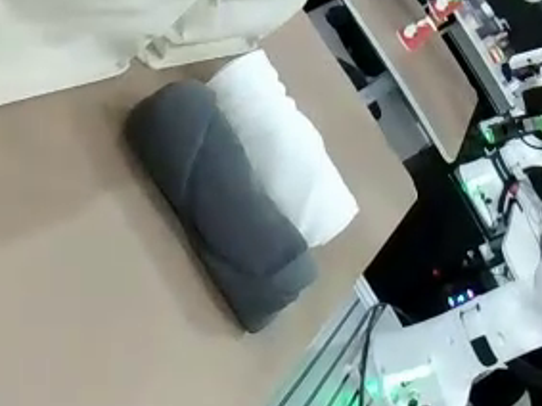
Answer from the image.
Where along the depth axis is the point at (223, 226), counting from the camera? I need it in m. Round it. Answer in a sentence. Answer: The range from the camera to the point at (223, 226) is 0.6 m.
Tell me the distance from the viewpoint to the point at (249, 343). I need it in m. Round it. Answer in a sentence. Answer: From where the picture was taken, the point at (249, 343) is about 0.6 m away.
Has the point at (474, 167) got more than 4 m of space between it and the camera? Answer: No
What's the distance to the point at (512, 219) from the camera position? I need it in m. Round it. Answer in a sentence. Answer: The range from the camera to the point at (512, 219) is 2.2 m.
Quick one: depth of the point at (334, 225)? I need it in m. Round it. Answer in a sentence. Answer: The picture puts the point at (334, 225) at a depth of 0.7 m.
how far away is the point at (474, 167) from the point at (512, 219)
I need it in m. Round it. Answer in a sentence. Answer: The estimated distance from the point at (474, 167) to the point at (512, 219) is 0.3 m.
Find the distance between the point at (489, 167) and the camera. I need it in m. Round it. Answer in a sentence. Answer: The distance between the camera and the point at (489, 167) comes out to 2.1 m.
Does the gap between the lens and the point at (539, 248) exceed 6 m? Answer: No
